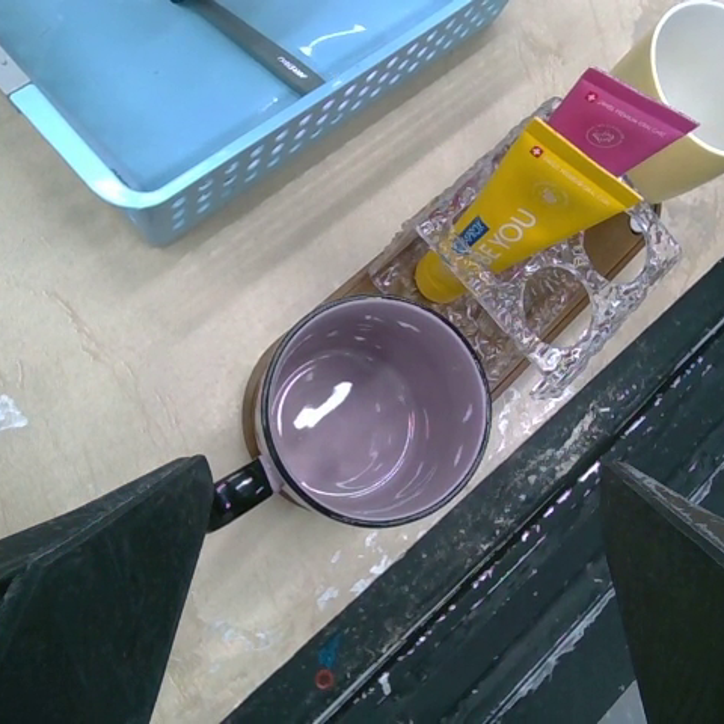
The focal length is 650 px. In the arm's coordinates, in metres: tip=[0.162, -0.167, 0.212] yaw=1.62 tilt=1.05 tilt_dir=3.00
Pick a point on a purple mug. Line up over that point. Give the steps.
Purple mug: pixel (371, 418)
Spot straight below the gripper: (308, 478)
Gap right in the picture ≈ 0.031 m
Gap up in the picture ≈ 0.029 m
Picture right, in the arm's axes = (cos(yaw), sin(yaw)) = (cos(1.62), sin(1.62)) = (-0.049, 0.999)
Picture up, in the arm's axes = (-sin(yaw), cos(yaw)) = (-0.999, -0.049)
Move = gap right × picture right + gap up × picture up = 0.031 × (-0.049, 0.999) + 0.029 × (-0.999, -0.049) = (-0.030, 0.030) m
Target = tip + move = (0.162, -0.167) + (-0.030, 0.030) = (0.132, -0.137) m
Distance to move = √((-0.030)² + 0.030²) = 0.042 m
Lined up before the move (within 0.02 m)? 0.042 ≥ 0.02, so no
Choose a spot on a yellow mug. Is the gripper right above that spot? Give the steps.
Yellow mug: pixel (705, 67)
Spot straight below the gripper: (308, 478)
Gap right in the picture ≈ 0.192 m
Gap up in the picture ≈ 0.214 m
Picture right, in the arm's axes = (cos(yaw), sin(yaw)) = (cos(1.62), sin(1.62)) = (-0.049, 0.999)
Picture up, in the arm's axes = (-sin(yaw), cos(yaw)) = (-0.999, -0.049)
Move = gap right × picture right + gap up × picture up = 0.192 × (-0.049, 0.999) + 0.214 × (-0.999, -0.049) = (-0.223, 0.181) m
Target = tip + move = (0.162, -0.167) + (-0.223, 0.181) = (-0.061, 0.014) m
Distance to move = √((-0.223)² + 0.181²) = 0.287 m
Lined up (within 0.02 m)? 0.287 ≥ 0.02, so no
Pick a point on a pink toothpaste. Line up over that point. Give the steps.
Pink toothpaste: pixel (611, 119)
Spot straight below the gripper: (308, 478)
Gap right in the picture ≈ 0.088 m
Gap up in the picture ≈ 0.128 m
Picture right, in the arm's axes = (cos(yaw), sin(yaw)) = (cos(1.62), sin(1.62)) = (-0.049, 0.999)
Picture up, in the arm's axes = (-sin(yaw), cos(yaw)) = (-0.999, -0.049)
Move = gap right × picture right + gap up × picture up = 0.088 × (-0.049, 0.999) + 0.128 × (-0.999, -0.049) = (-0.132, 0.082) m
Target = tip + move = (0.162, -0.167) + (-0.132, 0.082) = (0.030, -0.085) m
Distance to move = √((-0.132)² + 0.082²) = 0.155 m
Lined up before the move (within 0.02 m)? 0.155 ≥ 0.02, so no
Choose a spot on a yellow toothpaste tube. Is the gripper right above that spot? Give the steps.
Yellow toothpaste tube: pixel (548, 195)
Spot straight below the gripper: (308, 478)
Gap right in the picture ≈ 0.067 m
Gap up in the picture ≈ 0.100 m
Picture right, in the arm's axes = (cos(yaw), sin(yaw)) = (cos(1.62), sin(1.62)) = (-0.049, 0.999)
Picture up, in the arm's axes = (-sin(yaw), cos(yaw)) = (-0.999, -0.049)
Move = gap right × picture right + gap up × picture up = 0.067 × (-0.049, 0.999) + 0.100 × (-0.999, -0.049) = (-0.103, 0.062) m
Target = tip + move = (0.162, -0.167) + (-0.103, 0.062) = (0.059, -0.105) m
Distance to move = √((-0.103)² + 0.062²) = 0.120 m
Lined up (within 0.02 m)? 0.120 ≥ 0.02, so no
